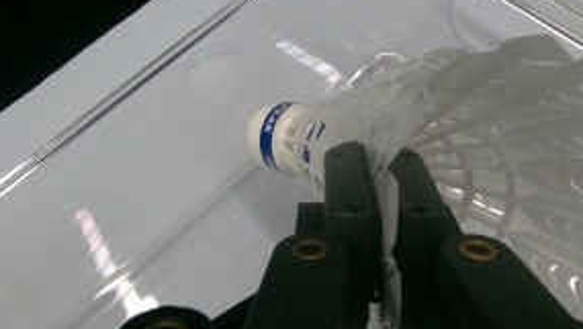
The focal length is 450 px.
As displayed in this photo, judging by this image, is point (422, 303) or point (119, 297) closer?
point (422, 303)

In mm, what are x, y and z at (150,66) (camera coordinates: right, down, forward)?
(-76, -53, 250)

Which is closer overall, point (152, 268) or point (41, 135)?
point (152, 268)

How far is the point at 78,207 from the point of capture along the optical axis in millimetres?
222

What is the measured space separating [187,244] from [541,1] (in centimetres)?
20.3

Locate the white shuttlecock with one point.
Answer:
[473, 129]

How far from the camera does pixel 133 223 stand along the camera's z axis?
21.0 centimetres

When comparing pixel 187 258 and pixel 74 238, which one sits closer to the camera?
pixel 187 258

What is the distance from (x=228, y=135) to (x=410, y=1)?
0.382 ft

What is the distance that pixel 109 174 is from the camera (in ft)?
0.740

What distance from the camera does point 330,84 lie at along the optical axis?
0.216 metres

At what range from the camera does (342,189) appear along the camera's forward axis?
8.9 cm

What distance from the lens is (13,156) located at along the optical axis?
0.811 ft

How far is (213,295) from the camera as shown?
185 millimetres

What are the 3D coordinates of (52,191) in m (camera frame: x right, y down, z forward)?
(-0.117, 0.013, 0.230)

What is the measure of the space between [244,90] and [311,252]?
0.536 ft

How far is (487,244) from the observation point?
7.1cm

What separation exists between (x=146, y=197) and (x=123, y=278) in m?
0.038
